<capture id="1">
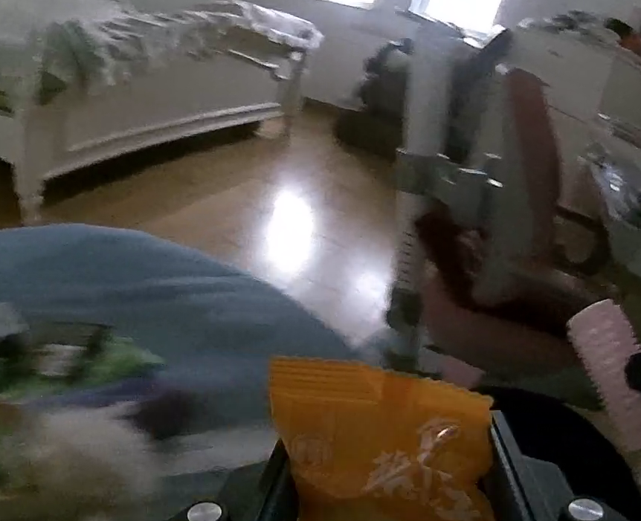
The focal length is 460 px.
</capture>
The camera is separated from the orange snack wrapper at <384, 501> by 0.09 m.
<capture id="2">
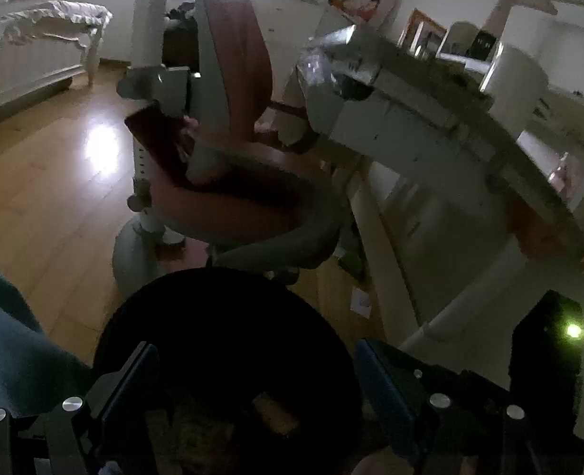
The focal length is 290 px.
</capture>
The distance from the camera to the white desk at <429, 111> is 0.25 m.
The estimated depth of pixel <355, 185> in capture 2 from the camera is 1.33 m.
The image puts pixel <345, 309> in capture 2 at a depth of 1.06 m.
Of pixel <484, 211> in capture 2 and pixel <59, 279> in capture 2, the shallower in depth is pixel <484, 211> in capture 2.
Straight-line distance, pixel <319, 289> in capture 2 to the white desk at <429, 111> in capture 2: 0.90 m.
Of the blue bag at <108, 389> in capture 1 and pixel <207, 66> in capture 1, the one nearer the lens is the blue bag at <108, 389> in capture 1.
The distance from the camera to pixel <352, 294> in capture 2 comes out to 1.14 m.
